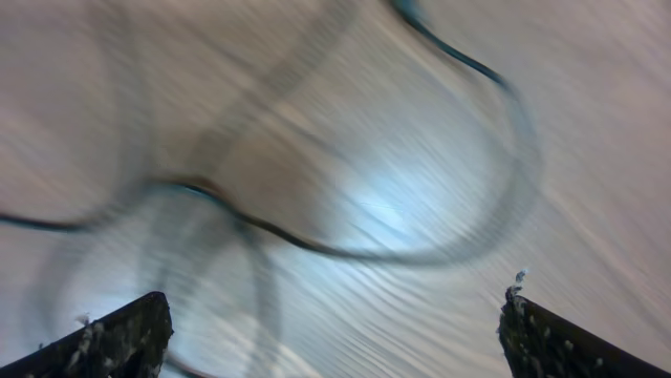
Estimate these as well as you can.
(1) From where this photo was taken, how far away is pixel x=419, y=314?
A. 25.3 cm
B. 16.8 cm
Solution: A
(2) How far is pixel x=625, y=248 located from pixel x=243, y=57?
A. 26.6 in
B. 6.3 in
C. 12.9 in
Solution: C
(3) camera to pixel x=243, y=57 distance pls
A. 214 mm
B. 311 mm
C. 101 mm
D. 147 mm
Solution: A
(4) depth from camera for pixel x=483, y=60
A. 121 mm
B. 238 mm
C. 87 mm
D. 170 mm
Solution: B
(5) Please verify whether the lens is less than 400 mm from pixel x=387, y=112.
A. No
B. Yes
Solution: B
